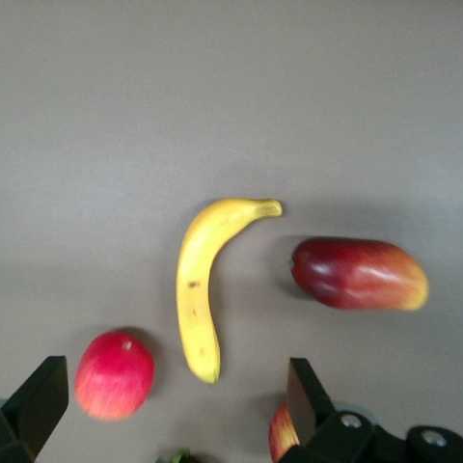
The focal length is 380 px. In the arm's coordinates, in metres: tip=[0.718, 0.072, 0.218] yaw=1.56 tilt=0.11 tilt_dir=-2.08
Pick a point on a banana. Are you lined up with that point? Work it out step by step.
Banana: pixel (204, 289)
Where the gripper would land: (210, 292)
Error right in the picture ≈ -0.005 m
Error up in the picture ≈ 0.004 m
Picture right, in the arm's axes = (cos(yaw), sin(yaw)) = (cos(1.56), sin(1.56)) = (0.011, 1.000)
Picture up, in the arm's axes = (-sin(yaw), cos(yaw)) = (-1.000, 0.011)
Move = error right · picture right + error up · picture up = -0.005 · (0.011, 1.000) + 0.004 · (-1.000, 0.011) = (-0.004, -0.005) m
New position = tip + move = (0.718, 0.072) + (-0.004, -0.005) = (0.714, 0.067) m
Distance to move = √((-0.004)² + (-0.005)²) = 0.006 m
Lined up (within 0.02 m)? 0.006 < 0.02, so yes
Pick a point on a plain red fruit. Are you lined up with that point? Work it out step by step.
Plain red fruit: pixel (113, 375)
Where the gripper would land: (210, 292)
Error right in the picture ≈ -0.088 m
Error up in the picture ≈ -0.070 m
Picture right, in the arm's axes = (cos(yaw), sin(yaw)) = (cos(1.56), sin(1.56)) = (0.011, 1.000)
Picture up, in the arm's axes = (-sin(yaw), cos(yaw)) = (-1.000, 0.011)
Move = error right · picture right + error up · picture up = -0.088 · (0.011, 1.000) + (-0.070) · (-1.000, 0.011) = (0.069, -0.089) m
New position = tip + move = (0.718, 0.072) + (0.069, -0.089) = (0.787, -0.017) m
Distance to move = √(0.069² + (-0.089)²) = 0.113 m
Lined up (within 0.02 m)? 0.113 ≥ 0.02, so no
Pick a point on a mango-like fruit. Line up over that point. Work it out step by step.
Mango-like fruit: pixel (358, 273)
Where the gripper would land: (210, 292)
Error right in the picture ≈ 0.129 m
Error up in the picture ≈ 0.021 m
Picture right, in the arm's axes = (cos(yaw), sin(yaw)) = (cos(1.56), sin(1.56)) = (0.011, 1.000)
Picture up, in the arm's axes = (-sin(yaw), cos(yaw)) = (-1.000, 0.011)
Move = error right · picture right + error up · picture up = 0.129 · (0.011, 1.000) + 0.021 · (-1.000, 0.011) = (-0.020, 0.129) m
New position = tip + move = (0.718, 0.072) + (-0.020, 0.129) = (0.698, 0.201) m
Distance to move = √((-0.020)² + 0.129²) = 0.131 m
Lined up before moving (within 0.02 m)? 0.131 ≥ 0.02, so no
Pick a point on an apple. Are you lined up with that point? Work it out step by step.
Apple: pixel (278, 436)
Where the gripper would land: (210, 292)
Error right in the picture ≈ 0.061 m
Error up in the picture ≈ -0.134 m
Picture right, in the arm's axes = (cos(yaw), sin(yaw)) = (cos(1.56), sin(1.56)) = (0.011, 1.000)
Picture up, in the arm's axes = (-sin(yaw), cos(yaw)) = (-1.000, 0.011)
Move = error right · picture right + error up · picture up = 0.061 · (0.011, 1.000) + (-0.134) · (-1.000, 0.011) = (0.135, 0.060) m
New position = tip + move = (0.718, 0.072) + (0.135, 0.060) = (0.853, 0.132) m
Distance to move = √(0.135² + 0.060²) = 0.148 m
Lined up (within 0.02 m)? 0.148 ≥ 0.02, so no
